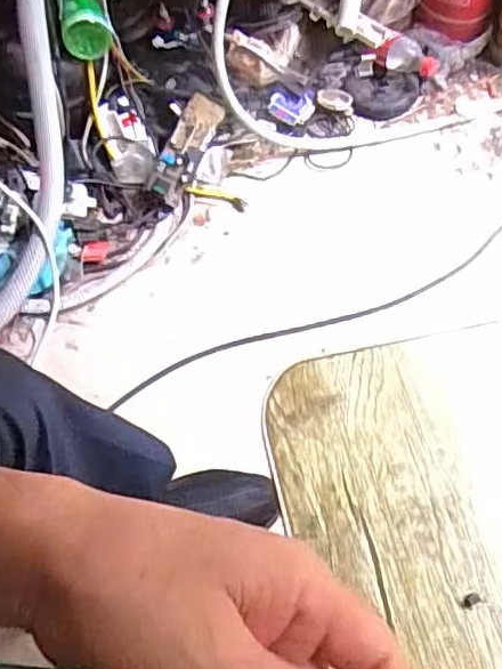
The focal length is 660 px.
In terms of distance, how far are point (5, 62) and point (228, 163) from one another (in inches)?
14.48

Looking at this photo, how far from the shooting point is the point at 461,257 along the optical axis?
101.5cm

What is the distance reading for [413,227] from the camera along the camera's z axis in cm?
107.1

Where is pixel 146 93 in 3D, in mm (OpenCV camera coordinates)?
(-168, -394, 1049)

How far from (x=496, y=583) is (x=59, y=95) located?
2.937 ft

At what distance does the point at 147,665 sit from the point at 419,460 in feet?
0.708

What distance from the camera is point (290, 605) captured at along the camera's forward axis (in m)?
0.230

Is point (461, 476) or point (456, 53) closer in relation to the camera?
point (461, 476)

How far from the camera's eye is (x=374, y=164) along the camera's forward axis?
1112mm

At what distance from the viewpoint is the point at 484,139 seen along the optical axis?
1102 mm

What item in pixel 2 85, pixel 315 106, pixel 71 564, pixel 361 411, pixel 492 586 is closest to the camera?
pixel 71 564

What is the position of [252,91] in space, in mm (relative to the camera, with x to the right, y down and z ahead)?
(4, -415, 1091)

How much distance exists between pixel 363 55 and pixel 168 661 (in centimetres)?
111.1

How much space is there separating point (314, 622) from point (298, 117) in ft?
3.315

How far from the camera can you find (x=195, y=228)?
3.413 ft

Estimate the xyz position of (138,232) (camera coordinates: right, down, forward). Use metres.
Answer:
(-0.175, -0.163, 1.035)

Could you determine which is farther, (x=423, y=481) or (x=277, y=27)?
(x=277, y=27)

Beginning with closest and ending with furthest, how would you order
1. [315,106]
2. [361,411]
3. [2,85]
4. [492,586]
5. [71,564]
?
[71,564] < [492,586] < [361,411] < [2,85] < [315,106]

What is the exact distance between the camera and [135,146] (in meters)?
1.047

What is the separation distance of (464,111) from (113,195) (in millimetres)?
639

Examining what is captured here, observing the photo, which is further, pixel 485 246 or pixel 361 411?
pixel 485 246

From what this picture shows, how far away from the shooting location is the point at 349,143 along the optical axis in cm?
111.7

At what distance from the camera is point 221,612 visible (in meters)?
0.217
